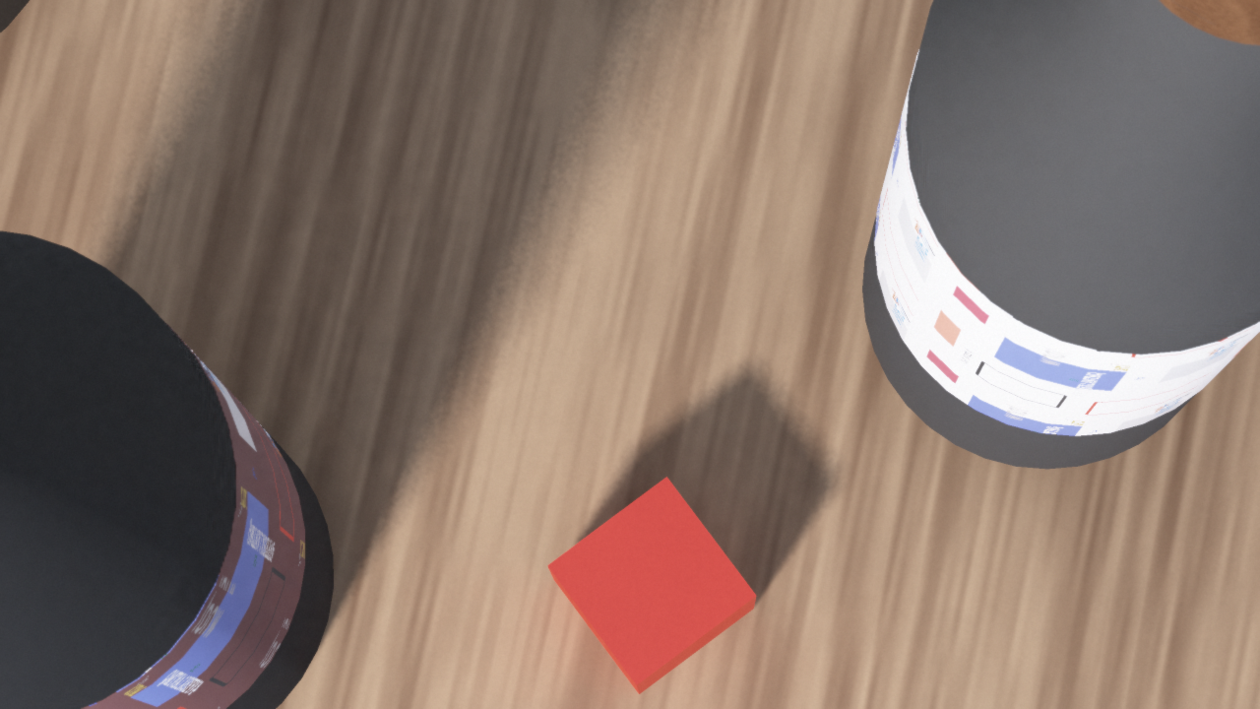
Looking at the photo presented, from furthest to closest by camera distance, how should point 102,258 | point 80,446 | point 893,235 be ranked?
1. point 102,258
2. point 893,235
3. point 80,446

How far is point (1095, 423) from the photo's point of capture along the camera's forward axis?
48.5cm

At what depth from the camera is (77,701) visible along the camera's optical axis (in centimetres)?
41.0

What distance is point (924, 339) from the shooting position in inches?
18.95

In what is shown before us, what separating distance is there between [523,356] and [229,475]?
0.129 meters

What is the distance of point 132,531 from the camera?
1.261 feet

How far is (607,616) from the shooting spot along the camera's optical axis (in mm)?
510

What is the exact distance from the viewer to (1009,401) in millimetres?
478

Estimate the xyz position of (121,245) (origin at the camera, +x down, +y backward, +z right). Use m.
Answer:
(-0.018, -0.546, -0.085)

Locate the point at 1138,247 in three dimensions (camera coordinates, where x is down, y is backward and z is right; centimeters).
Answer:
(-1.3, -38.5, 6.0)

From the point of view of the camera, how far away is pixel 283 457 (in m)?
0.502

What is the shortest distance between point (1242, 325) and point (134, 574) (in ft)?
0.469

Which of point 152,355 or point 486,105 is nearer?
point 152,355

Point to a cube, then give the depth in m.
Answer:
(653,585), 0.511 m

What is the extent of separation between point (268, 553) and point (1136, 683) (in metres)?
0.154

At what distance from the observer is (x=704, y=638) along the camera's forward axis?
51.7cm

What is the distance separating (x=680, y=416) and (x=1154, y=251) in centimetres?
16.4
